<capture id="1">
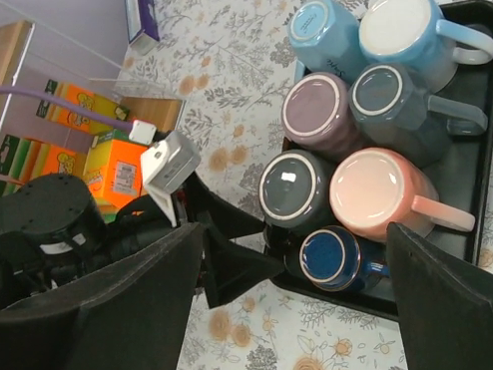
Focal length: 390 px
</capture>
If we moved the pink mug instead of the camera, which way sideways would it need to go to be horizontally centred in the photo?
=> Left
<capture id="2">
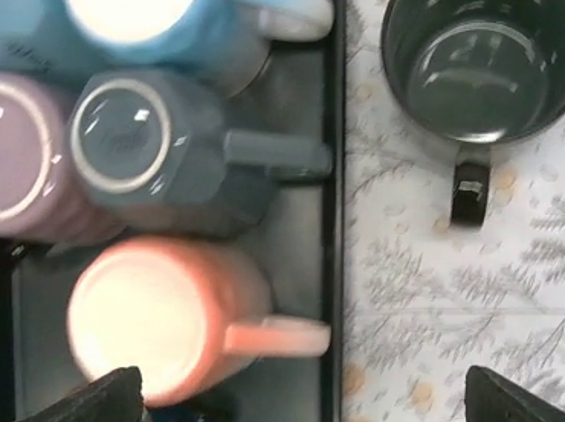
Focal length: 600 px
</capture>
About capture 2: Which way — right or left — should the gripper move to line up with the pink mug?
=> Left
